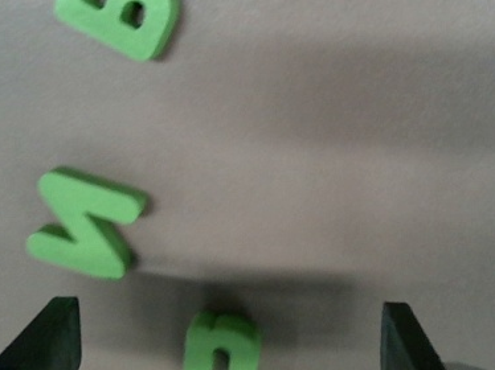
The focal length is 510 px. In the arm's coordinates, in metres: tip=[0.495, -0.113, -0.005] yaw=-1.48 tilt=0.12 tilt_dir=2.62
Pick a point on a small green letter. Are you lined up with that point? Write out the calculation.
Small green letter: pixel (244, 354)
Spot straight below the gripper: (231, 326)
Error right in the picture ≈ 0.005 m
Error up in the picture ≈ -0.007 m
Picture right, in the arm's axes = (cos(yaw), sin(yaw)) = (cos(-1.48), sin(-1.48)) = (0.091, -0.996)
Picture up, in the arm's axes = (-sin(yaw), cos(yaw)) = (0.996, 0.091)
Move = error right · picture right + error up · picture up = 0.005 · (0.091, -0.996) + (-0.007) · (0.996, 0.091) = (-0.007, -0.006) m
Goal = tip + move = (0.495, -0.113) + (-0.007, -0.006) = (0.488, -0.119) m
Distance to move = √((-0.007)² + (-0.006)²) = 0.009 m
Lined up (within 0.02 m)? 0.009 < 0.02, so yes
